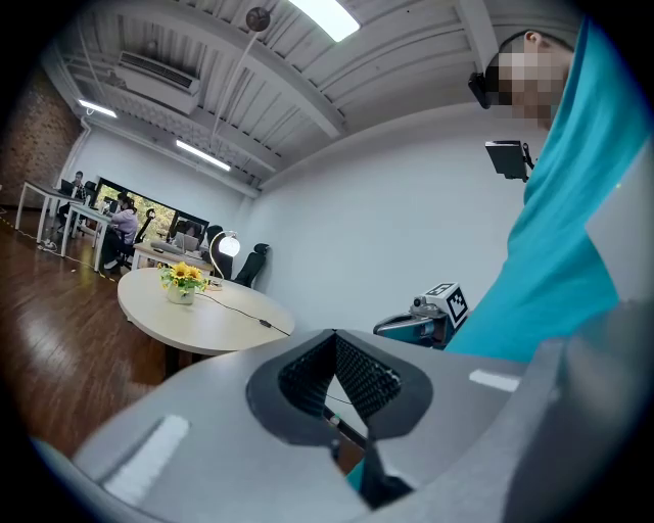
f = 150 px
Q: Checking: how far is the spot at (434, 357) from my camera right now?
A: 6.1 cm
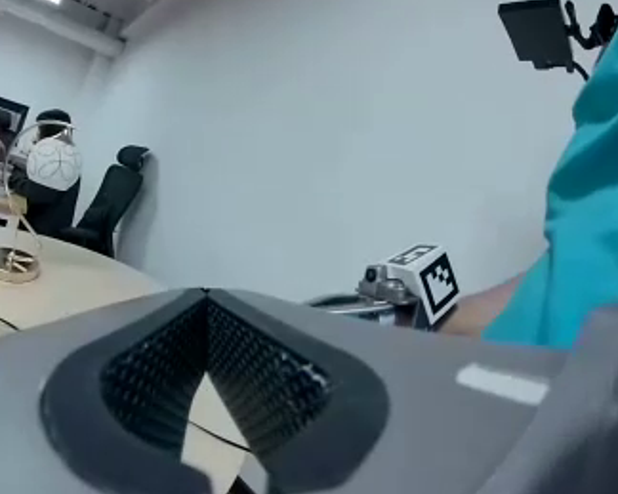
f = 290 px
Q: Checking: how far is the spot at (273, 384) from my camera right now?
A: 8.3 cm
